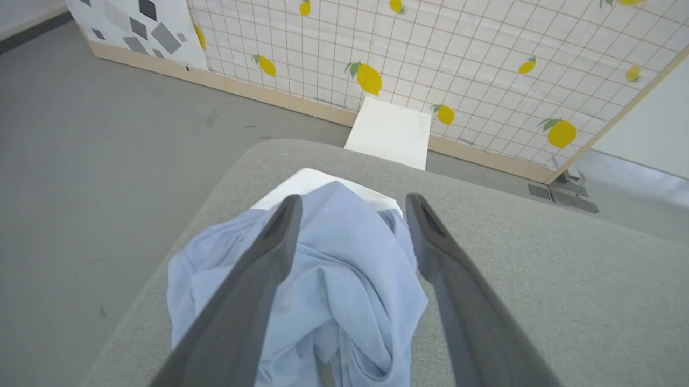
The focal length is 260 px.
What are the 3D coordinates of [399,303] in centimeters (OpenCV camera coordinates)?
(4.3, 9.3, 19.9)

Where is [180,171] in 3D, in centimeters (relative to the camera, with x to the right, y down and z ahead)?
(-50.1, -3.5, 79.7)

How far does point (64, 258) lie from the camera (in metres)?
0.63

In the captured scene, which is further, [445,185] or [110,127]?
[110,127]

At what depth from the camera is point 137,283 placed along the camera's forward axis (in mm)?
598

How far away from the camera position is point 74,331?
536mm

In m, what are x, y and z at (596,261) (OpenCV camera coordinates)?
(0.313, 0.098, 0.311)

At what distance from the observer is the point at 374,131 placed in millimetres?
754

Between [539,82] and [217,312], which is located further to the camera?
[539,82]

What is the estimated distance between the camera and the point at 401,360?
0.596 feet

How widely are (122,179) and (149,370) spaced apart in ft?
2.52

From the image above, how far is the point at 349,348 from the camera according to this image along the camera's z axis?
0.649ft

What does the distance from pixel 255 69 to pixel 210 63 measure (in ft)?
0.59

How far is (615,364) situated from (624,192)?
1088mm

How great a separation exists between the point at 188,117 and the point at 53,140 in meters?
0.44

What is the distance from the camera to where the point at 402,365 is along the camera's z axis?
0.18 meters

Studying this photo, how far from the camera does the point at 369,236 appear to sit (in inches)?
8.24

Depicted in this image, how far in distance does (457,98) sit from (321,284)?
2.449ft

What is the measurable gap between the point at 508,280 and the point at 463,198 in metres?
0.12

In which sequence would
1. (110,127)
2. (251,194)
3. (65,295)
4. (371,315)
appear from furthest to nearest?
(110,127) → (65,295) → (251,194) → (371,315)

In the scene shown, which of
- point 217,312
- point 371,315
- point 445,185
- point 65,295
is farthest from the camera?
point 65,295

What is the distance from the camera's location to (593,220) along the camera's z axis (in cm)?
36.7

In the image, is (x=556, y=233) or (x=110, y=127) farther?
(x=110, y=127)
